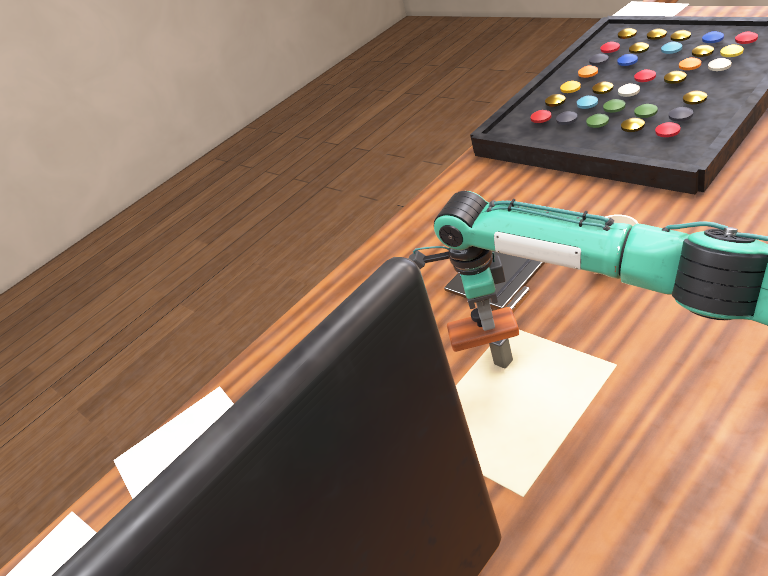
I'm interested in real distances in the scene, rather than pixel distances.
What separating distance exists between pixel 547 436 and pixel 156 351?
84.23 inches

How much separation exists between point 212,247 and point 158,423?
1.134 metres

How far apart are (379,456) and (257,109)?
4307 millimetres

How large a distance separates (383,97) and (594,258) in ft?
11.628

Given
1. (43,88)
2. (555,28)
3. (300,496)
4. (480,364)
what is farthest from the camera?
(555,28)

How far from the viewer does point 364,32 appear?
16.527 feet

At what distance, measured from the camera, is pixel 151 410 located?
8.538 ft

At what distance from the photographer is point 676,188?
60.95 inches

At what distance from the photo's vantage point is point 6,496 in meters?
2.462

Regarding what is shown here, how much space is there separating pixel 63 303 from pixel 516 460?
2.930 m

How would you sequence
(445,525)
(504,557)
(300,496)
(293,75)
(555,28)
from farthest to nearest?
(293,75)
(555,28)
(504,557)
(445,525)
(300,496)

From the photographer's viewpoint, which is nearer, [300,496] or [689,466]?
[300,496]

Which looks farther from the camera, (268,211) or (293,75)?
(293,75)

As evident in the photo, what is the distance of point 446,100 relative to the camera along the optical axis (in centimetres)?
396.3

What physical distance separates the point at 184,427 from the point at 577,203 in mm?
1046

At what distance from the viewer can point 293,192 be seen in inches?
142.49

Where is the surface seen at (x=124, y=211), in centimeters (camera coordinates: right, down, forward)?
(-155.6, -45.9, 400.9)

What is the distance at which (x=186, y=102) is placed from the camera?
4138 millimetres

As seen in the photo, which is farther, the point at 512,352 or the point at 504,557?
the point at 512,352

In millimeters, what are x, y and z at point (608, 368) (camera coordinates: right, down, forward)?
(412, 148, 1226)

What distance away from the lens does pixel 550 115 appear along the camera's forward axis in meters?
1.840

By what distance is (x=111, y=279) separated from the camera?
3444 mm

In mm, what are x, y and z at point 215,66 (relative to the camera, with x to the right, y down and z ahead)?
(-1063, -1397, 4216)
